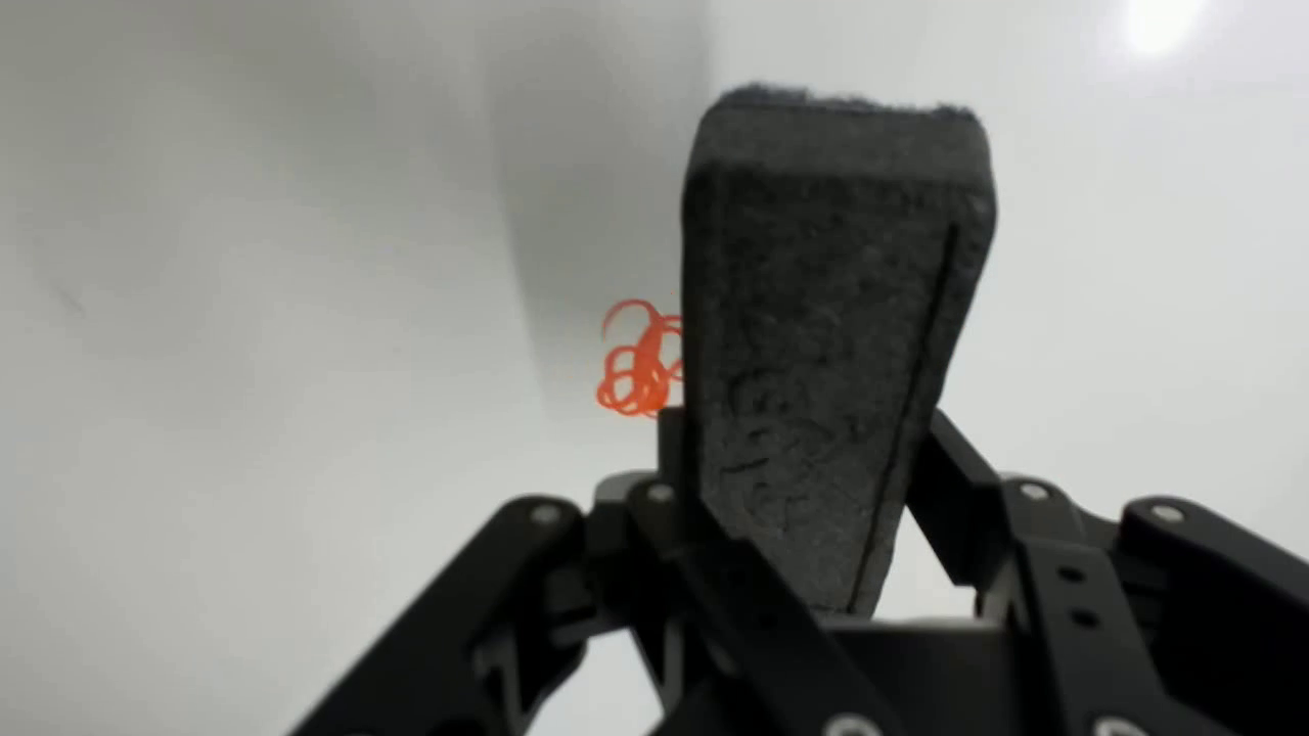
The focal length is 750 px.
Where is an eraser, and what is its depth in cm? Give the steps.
Position in the image: (817, 337)
Endpoints: (683, 338), (947, 369)
Span in the image = √((947 − 683)² + (369 − 338)²) = 266 px
Physical span ≈ 4.8 cm
Distance = focal length × physical span ÷ span in the image = 750 × 4.8 ÷ 266 = 13.5 cm
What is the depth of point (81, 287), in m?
0.287
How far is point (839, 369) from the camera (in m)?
0.140
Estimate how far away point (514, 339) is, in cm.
29.2
